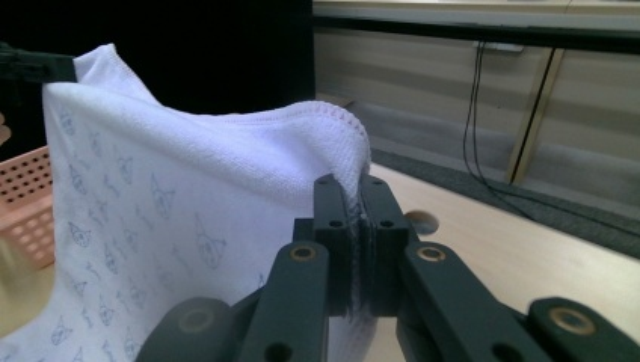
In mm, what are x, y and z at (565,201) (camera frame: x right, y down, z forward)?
(1036, 88, 1372)

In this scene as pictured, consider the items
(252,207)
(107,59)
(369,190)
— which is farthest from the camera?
(107,59)

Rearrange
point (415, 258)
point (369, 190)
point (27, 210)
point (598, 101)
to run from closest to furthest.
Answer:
point (415, 258)
point (369, 190)
point (27, 210)
point (598, 101)

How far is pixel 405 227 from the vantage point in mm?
76

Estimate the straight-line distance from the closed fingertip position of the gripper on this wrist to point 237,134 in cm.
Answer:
6.8

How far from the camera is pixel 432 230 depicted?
16.99 inches

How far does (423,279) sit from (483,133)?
5.154ft

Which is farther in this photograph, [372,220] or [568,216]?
[568,216]

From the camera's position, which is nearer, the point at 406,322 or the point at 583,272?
the point at 406,322

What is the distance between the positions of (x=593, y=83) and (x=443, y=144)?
61.1cm

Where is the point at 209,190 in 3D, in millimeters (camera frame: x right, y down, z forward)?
(-54, 5, 159)

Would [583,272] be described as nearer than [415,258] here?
No

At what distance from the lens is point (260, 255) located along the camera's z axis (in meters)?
0.142

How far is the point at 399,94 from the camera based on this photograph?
1581 millimetres

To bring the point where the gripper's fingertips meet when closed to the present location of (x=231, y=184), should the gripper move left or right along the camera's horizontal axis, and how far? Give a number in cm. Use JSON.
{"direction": "left", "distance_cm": 4.8}

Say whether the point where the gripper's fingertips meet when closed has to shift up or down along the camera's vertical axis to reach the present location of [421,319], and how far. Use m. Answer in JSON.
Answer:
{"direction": "down", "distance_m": 0.021}

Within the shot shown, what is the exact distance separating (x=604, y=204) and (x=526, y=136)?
427 mm

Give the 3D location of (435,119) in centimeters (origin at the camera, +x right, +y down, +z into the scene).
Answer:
(54.3, -28.5, 153.5)

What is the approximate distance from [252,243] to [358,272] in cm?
7.0

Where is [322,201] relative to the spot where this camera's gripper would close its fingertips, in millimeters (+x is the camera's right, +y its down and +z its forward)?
(-8, -1, -24)

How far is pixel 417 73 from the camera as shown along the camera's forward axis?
4.831 ft

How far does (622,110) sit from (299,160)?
4.764 feet

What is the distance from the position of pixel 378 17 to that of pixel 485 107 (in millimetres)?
585

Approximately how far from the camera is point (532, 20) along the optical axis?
42.19 inches

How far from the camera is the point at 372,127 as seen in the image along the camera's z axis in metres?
1.811

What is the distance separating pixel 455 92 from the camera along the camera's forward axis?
1.415m

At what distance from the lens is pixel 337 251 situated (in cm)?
7.6
